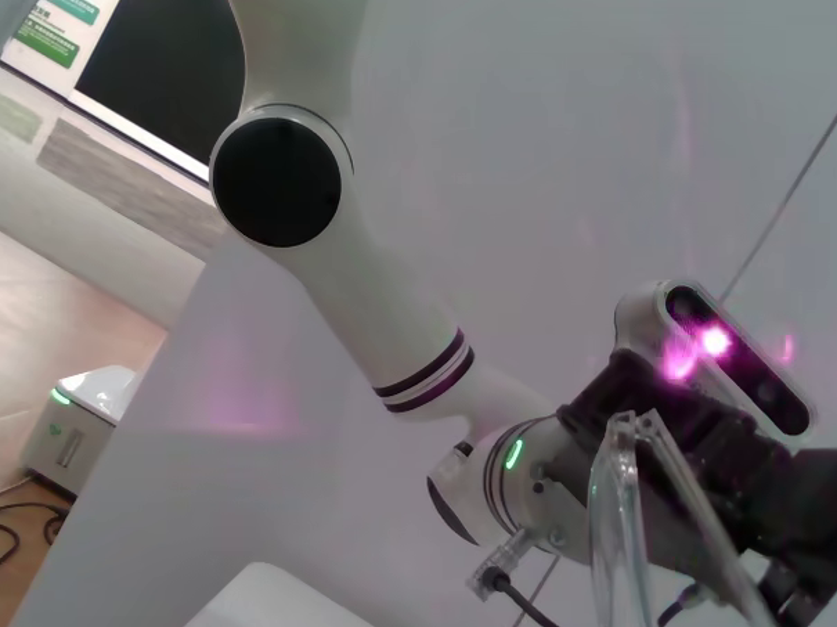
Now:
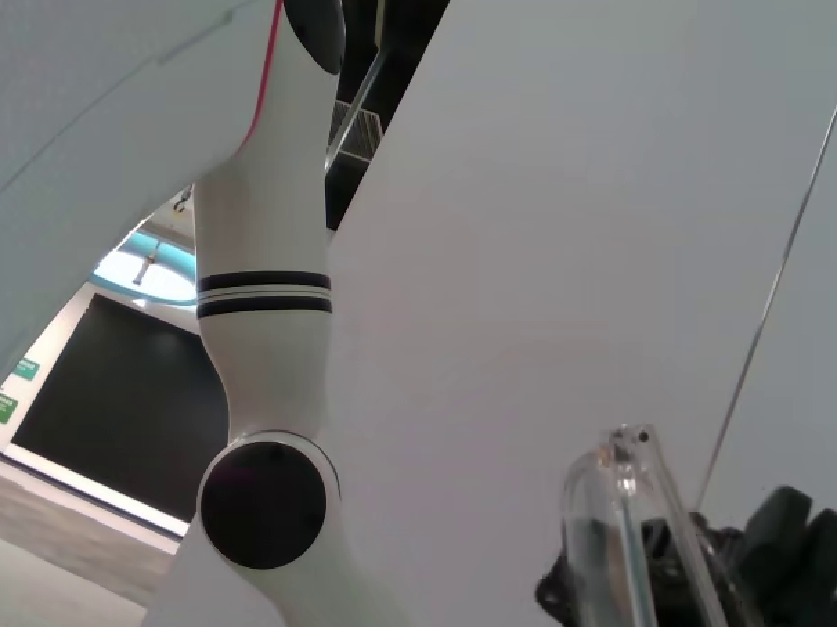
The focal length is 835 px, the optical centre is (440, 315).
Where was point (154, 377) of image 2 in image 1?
[213, 37]
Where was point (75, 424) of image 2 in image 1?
[136, 77]
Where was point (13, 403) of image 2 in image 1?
[74, 48]
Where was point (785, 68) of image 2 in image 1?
out of view
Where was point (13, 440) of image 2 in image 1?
[76, 87]
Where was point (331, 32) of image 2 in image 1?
out of view
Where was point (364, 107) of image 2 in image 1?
out of view
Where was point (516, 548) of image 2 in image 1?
[561, 260]
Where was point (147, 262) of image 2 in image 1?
out of view
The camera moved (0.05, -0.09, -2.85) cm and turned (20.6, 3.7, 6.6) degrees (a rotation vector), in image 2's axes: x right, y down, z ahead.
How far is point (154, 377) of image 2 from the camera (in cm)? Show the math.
Match in image 1: (213, 37)
Lens distortion: small
With the camera's turn undone = (213, 37) rotated by (-20.6, -3.7, -6.6) degrees = (153, 374)
Shift in y = 374 - 377 = -3 px, too small to triangulate
Estimated depth ≈ 502.6 cm
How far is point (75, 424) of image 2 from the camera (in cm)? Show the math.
Match in image 1: (136, 77)
Lens distortion: small
With the camera's turn undone = (136, 77) rotated by (-20.6, -3.7, -6.6) degrees = (75, 420)
Shift in y = 420 - 424 = -4 px, too small to triangulate
Estimated depth ≈ 501.0 cm
